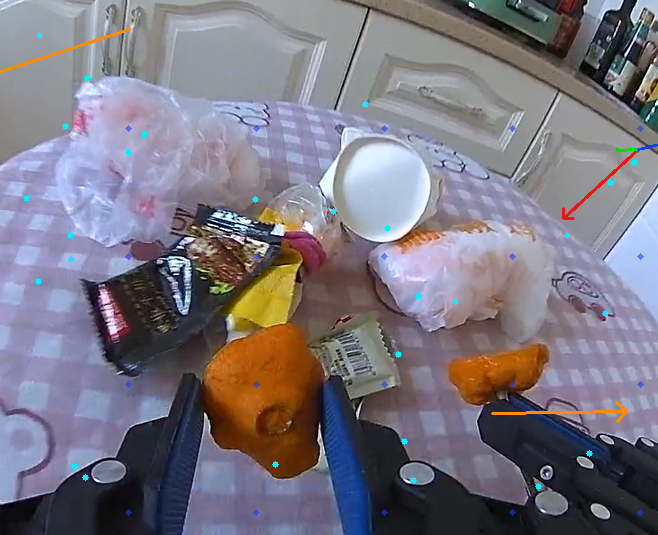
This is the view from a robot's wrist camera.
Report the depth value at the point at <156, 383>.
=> 16.7 cm.
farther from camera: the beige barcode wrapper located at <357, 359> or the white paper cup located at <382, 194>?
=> The white paper cup.
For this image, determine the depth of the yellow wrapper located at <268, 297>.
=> 17.8 cm.
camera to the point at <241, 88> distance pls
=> 77.0 cm.
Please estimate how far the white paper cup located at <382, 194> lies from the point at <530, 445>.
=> 13.9 cm.
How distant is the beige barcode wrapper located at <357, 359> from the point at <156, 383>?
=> 8.3 cm.
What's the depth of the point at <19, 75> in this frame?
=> 69.3 cm.
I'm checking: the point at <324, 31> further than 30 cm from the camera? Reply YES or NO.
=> YES.
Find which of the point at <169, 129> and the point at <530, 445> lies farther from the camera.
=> The point at <169, 129>.
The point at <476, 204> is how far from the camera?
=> 36.0 cm.
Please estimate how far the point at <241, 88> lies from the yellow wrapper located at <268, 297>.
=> 69.3 cm.
